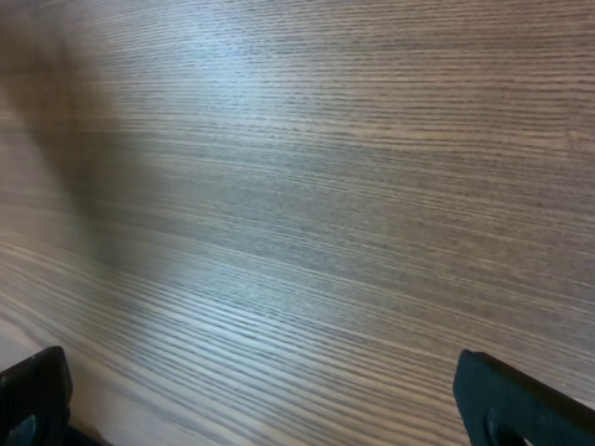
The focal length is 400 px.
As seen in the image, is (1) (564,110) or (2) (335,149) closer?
(1) (564,110)

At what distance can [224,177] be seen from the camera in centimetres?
28.2

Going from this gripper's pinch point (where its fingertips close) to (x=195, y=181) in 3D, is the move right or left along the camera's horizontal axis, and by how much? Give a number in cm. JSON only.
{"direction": "left", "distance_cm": 7.0}

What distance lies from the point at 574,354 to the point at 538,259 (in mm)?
52

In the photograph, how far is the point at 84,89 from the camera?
12.84 inches

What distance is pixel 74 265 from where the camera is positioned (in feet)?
1.267

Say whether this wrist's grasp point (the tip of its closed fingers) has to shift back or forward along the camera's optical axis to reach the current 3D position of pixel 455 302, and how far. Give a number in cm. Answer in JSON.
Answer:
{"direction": "forward", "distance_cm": 13.7}

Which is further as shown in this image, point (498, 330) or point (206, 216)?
point (206, 216)

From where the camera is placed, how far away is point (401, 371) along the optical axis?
255 mm

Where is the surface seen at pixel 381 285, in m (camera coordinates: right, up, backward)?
(0.050, -0.038, -0.249)

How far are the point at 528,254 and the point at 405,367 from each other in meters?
0.099

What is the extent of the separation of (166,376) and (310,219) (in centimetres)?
21.4

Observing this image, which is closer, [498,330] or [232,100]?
[498,330]

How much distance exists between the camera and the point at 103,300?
0.377 meters

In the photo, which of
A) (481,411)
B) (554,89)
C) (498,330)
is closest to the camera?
(481,411)

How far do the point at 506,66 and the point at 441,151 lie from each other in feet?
0.159

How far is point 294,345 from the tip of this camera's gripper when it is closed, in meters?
0.199

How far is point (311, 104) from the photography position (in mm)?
242

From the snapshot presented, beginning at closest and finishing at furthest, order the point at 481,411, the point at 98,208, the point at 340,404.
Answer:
the point at 481,411 < the point at 340,404 < the point at 98,208

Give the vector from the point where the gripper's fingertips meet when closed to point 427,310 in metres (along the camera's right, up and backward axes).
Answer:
(0.082, -0.016, -0.145)

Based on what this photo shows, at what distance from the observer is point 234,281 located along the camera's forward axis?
0.299 m

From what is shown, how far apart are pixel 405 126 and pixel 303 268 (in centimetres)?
11.0

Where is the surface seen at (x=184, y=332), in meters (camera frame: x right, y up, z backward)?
(-0.097, -0.093, -0.336)

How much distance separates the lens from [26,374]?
74 mm

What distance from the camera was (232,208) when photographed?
28.5 cm

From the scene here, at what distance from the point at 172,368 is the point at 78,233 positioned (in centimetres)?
15.7

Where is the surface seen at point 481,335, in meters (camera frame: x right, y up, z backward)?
(0.102, -0.062, -0.229)
